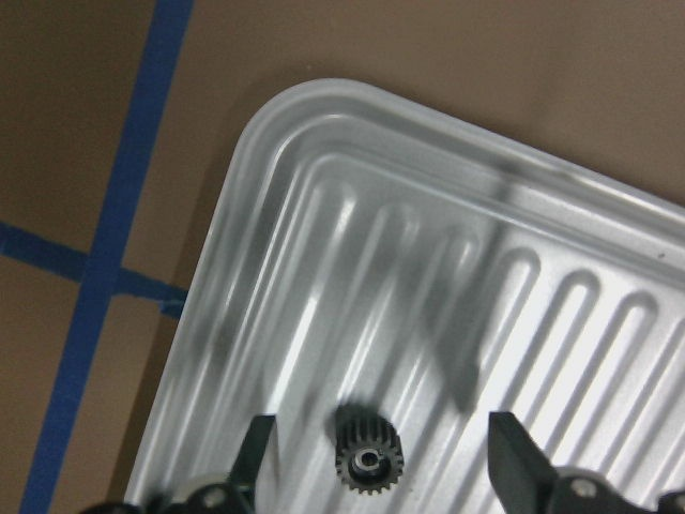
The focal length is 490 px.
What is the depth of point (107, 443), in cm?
16.6
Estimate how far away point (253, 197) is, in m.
0.144
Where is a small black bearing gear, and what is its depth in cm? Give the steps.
Location: (369, 460)
Endpoints: (336, 454), (401, 454)
Size in the image = 401 - 336 = 65 px
Real size ≈ 2.0 cm
Depth = focal length × real size / size in the image = 490 × 2.0 / 65 = 15.1 cm
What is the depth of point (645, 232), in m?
0.148
